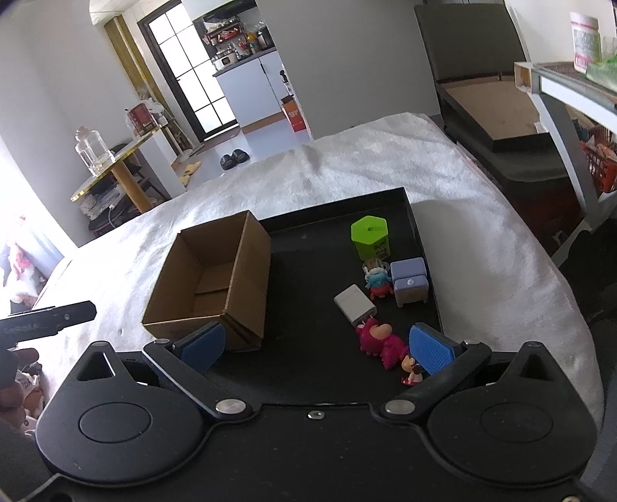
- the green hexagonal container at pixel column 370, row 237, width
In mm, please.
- 48 millimetres
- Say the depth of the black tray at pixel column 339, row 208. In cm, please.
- 46.8 centimetres
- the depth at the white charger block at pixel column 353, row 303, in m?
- 0.336 metres
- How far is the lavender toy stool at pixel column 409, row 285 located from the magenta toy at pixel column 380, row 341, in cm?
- 6.9 centimetres
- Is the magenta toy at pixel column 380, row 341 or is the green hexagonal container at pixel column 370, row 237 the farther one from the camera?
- the green hexagonal container
